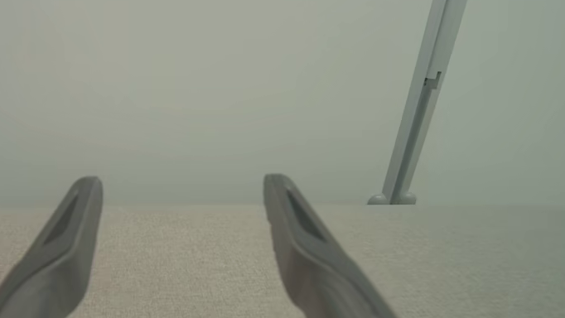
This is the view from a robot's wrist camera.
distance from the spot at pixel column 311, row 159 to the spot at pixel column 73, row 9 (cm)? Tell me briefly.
Somewhere around 49.8 cm.
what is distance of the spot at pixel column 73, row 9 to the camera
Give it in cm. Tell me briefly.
57.2 cm, roughly.
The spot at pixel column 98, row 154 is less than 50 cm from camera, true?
no
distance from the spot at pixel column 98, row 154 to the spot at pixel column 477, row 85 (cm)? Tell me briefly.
It's about 73.0 cm.
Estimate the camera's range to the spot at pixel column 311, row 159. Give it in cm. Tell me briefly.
Roughly 81.7 cm.
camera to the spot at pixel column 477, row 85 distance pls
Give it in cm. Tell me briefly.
88.0 cm.
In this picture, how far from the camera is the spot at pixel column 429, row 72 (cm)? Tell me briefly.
I'd estimate 84.0 cm.
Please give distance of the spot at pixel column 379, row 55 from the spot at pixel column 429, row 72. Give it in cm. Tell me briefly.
Somewhere around 11.8 cm.
